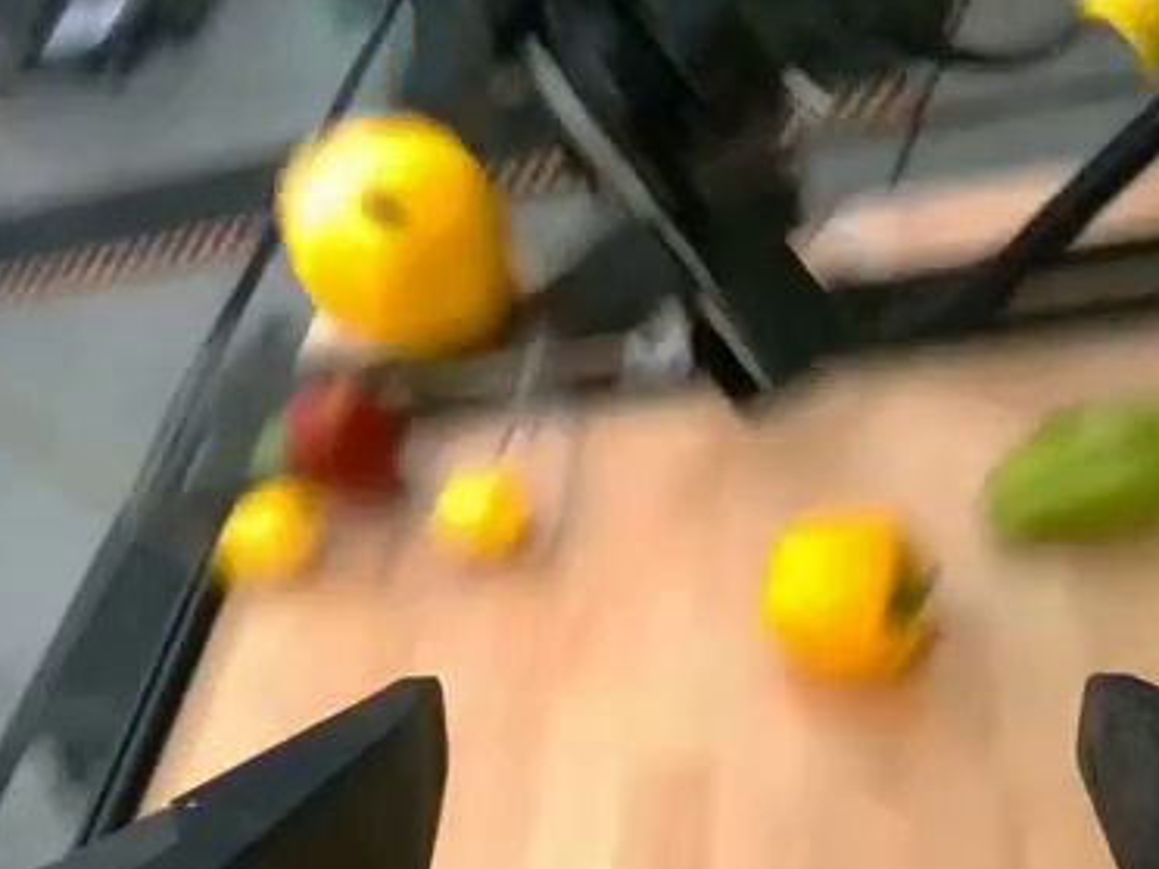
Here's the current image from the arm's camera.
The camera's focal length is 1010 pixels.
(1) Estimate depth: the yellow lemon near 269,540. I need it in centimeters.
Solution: Approx. 64.6cm.
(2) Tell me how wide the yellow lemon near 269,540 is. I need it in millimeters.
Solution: Approx. 61mm.
